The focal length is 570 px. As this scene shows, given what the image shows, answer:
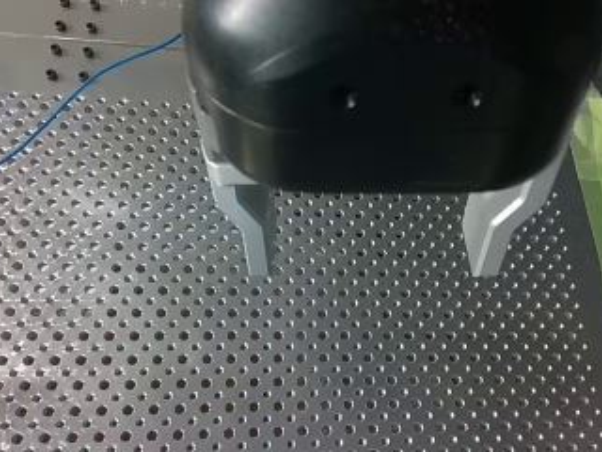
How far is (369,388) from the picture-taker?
48.9cm

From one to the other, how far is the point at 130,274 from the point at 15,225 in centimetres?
10.8

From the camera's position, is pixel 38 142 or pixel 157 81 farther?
pixel 157 81

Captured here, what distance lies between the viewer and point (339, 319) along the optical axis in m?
0.51

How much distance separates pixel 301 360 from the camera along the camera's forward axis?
493mm

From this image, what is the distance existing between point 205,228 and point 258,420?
0.18 metres

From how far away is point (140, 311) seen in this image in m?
0.49

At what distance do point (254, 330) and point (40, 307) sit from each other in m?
0.18

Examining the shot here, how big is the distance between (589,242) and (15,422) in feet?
1.79

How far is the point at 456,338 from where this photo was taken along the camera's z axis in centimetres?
51.5

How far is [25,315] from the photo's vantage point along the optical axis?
1.579 feet

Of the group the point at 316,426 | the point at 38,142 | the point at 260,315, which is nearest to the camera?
the point at 316,426

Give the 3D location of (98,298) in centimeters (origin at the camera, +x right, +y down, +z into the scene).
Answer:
(-17.2, 6.2, 49.4)

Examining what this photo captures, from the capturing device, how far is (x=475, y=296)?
0.53 metres

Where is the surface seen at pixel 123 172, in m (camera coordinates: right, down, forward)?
(-0.164, -0.049, 0.542)

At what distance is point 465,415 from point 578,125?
0.35m

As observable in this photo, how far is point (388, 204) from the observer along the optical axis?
56.4 cm

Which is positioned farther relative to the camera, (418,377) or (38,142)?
(38,142)

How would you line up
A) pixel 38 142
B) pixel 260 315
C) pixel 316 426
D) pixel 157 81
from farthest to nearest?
pixel 157 81 > pixel 38 142 > pixel 260 315 > pixel 316 426

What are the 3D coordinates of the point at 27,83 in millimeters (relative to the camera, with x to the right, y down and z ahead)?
(-261, -135, 567)

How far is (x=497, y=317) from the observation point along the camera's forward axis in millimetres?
528

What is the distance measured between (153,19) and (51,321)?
1.070 feet
